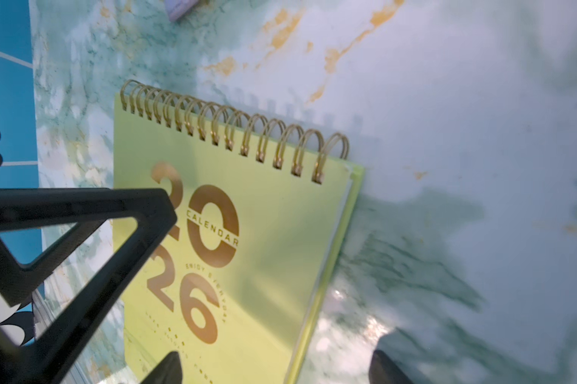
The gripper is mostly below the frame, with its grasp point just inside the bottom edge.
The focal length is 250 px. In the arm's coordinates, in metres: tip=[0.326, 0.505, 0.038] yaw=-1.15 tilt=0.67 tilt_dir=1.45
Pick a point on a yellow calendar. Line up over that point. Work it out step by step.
Yellow calendar: at (223, 299)
Where the gripper would land: (299, 335)
Offset right in the image ≈ -0.046 m
Offset up in the image ≈ 0.004 m
Image right, in the arm's axes = (cos(yaw), sin(yaw)) = (cos(-1.15), sin(-1.15)) = (0.408, -0.913)
Image up, in the arm's axes = (-sin(yaw), cos(yaw)) = (0.913, 0.408)
Move = offset right × image right + offset up × image up = -0.046 × (0.408, -0.913) + 0.004 × (0.913, 0.408) = (-0.015, 0.044) m
Target = tip + move = (0.326, 0.505) + (-0.015, 0.044) = (0.311, 0.549) m
Length of the move = √((-0.015)² + 0.044²) = 0.046 m
Lined up before the move (within 0.02 m)? 0.046 ≥ 0.02, so no
